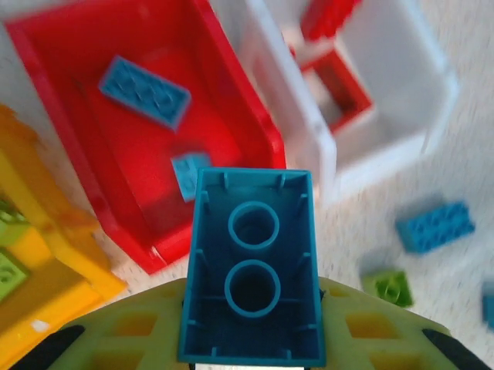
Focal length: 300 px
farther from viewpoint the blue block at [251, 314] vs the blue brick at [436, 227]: the blue brick
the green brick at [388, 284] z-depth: 9.9in
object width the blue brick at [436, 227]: 1.2in
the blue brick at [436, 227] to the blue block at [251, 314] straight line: 10.1in
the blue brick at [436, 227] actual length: 2.5in
